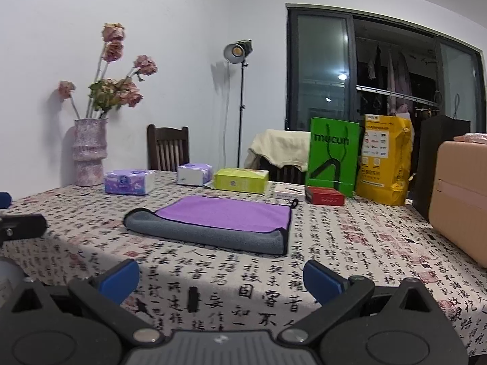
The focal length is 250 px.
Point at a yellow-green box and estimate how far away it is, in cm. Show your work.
Pixel: (237, 180)
Edge pixels: (214, 178), (267, 182)
Apparent size = √((267 − 214)² + (182 − 178)²) = 53 px
Real size ≈ 17.3 cm
Distance = focal length × real size ÷ apparent size = 250 × 17.3 ÷ 53 = 81.6 cm
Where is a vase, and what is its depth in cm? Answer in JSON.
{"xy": [90, 144], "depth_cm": 76.9}
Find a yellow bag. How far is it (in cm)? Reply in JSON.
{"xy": [386, 155], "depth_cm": 72.1}
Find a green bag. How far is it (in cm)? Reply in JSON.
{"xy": [335, 138], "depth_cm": 79.4}
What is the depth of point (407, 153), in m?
0.708
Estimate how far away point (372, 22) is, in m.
1.764
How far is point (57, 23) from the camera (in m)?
0.588
